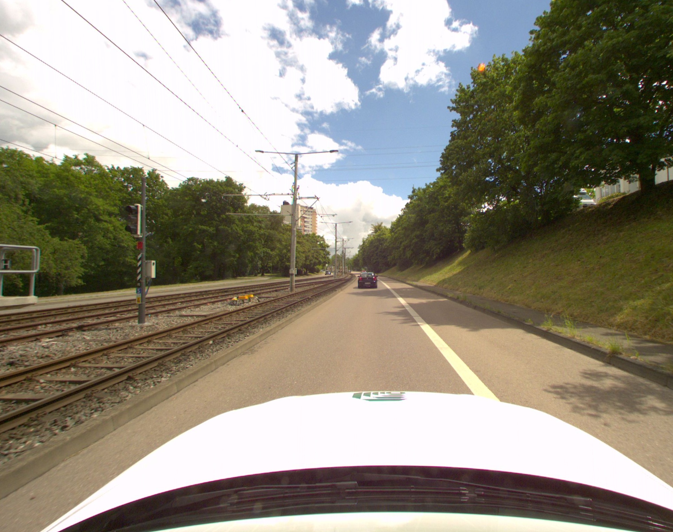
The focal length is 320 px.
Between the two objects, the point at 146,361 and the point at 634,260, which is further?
the point at 634,260

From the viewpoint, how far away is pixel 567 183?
13.2 meters

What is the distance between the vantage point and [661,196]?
41.9 feet

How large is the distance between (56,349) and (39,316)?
6000 mm

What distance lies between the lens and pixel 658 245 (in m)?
8.60

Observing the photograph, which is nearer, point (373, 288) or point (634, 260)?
point (634, 260)

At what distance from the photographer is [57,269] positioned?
27.3m

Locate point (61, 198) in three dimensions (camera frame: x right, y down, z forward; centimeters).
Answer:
(-3389, -836, 4533)

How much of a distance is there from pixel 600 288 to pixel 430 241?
1567 inches

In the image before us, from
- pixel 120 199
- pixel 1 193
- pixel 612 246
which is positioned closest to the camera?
pixel 612 246

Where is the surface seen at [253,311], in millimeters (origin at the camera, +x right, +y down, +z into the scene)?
(-3157, 1791, 13275)

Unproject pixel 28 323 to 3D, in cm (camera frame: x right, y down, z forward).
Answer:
(-941, 176, 1132)

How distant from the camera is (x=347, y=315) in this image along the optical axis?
11130mm

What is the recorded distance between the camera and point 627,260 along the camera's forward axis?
8.90 meters

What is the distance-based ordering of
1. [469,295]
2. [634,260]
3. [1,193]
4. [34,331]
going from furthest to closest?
[1,193], [469,295], [34,331], [634,260]

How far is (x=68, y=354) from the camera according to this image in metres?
6.92

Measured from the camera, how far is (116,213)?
177ft

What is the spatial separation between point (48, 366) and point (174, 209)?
186ft

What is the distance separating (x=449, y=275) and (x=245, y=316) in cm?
2193

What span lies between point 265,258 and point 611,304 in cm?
7429

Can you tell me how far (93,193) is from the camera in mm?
44828

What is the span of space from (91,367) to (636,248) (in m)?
14.5

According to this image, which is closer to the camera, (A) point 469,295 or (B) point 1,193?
(A) point 469,295
